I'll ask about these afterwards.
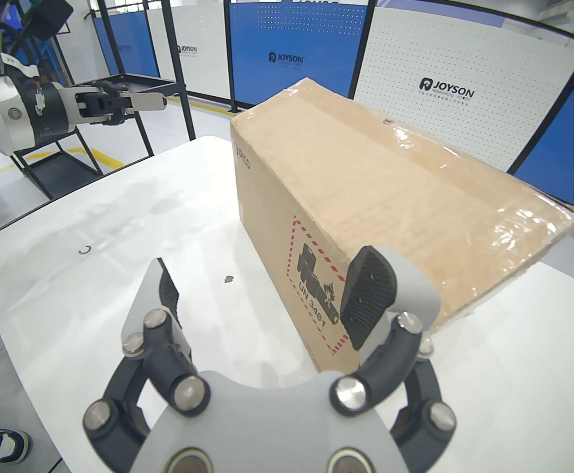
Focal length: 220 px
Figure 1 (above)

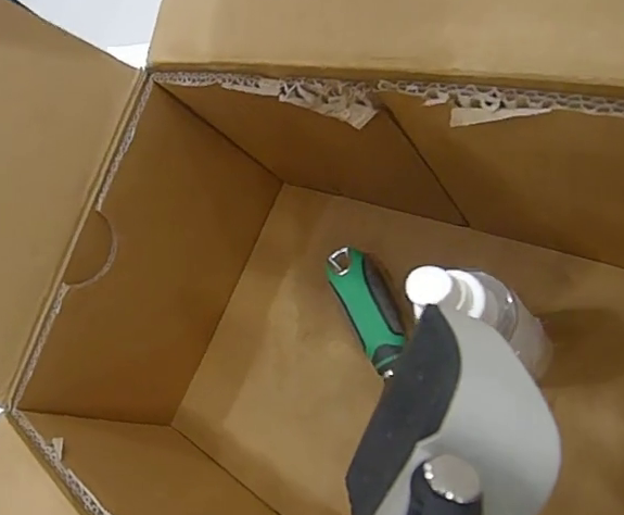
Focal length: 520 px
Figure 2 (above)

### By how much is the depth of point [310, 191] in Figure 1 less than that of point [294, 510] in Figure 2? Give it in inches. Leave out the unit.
7

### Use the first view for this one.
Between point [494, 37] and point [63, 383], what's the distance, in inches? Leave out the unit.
101

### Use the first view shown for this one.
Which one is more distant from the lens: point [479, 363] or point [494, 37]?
point [494, 37]

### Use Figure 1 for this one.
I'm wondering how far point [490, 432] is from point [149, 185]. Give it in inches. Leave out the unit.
25

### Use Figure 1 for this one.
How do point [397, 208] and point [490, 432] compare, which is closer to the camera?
point [397, 208]

